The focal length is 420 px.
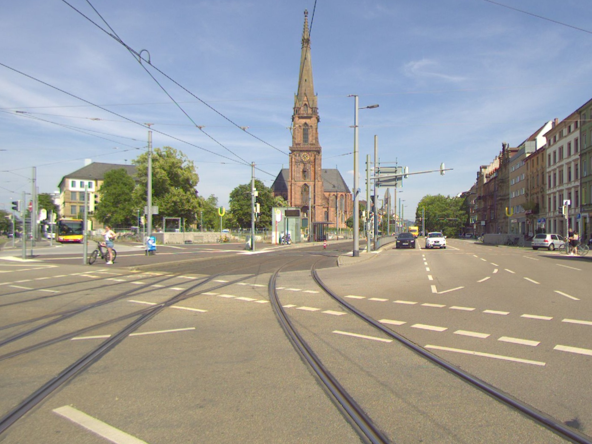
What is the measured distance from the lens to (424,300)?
8571 mm

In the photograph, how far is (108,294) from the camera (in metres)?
10.2

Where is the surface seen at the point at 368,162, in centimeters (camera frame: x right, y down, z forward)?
(543, -424, 3088)

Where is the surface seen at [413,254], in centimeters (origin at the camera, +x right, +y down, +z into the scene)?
(646, 173, 2253)

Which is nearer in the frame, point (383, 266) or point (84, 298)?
point (84, 298)

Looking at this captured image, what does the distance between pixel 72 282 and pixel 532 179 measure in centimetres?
7676

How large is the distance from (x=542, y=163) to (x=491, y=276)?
64.4 m

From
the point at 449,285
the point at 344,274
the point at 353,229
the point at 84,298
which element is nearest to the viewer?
the point at 84,298

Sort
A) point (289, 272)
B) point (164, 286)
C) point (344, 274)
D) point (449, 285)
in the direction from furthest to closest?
point (289, 272)
point (344, 274)
point (164, 286)
point (449, 285)

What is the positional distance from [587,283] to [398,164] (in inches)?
827

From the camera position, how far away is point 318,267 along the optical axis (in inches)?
671

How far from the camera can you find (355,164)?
24.3 meters

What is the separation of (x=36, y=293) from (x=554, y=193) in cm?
6691

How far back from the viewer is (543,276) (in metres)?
12.1

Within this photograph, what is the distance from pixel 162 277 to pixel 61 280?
278 cm

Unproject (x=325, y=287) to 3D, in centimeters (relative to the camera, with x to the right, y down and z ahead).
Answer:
(81, 164, 1097)

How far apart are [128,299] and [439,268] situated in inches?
408

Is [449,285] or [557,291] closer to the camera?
[557,291]

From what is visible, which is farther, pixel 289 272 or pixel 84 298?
pixel 289 272

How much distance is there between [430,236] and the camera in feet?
115

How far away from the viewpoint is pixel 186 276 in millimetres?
13576

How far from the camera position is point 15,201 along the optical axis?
24.6 meters

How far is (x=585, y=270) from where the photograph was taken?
1389cm
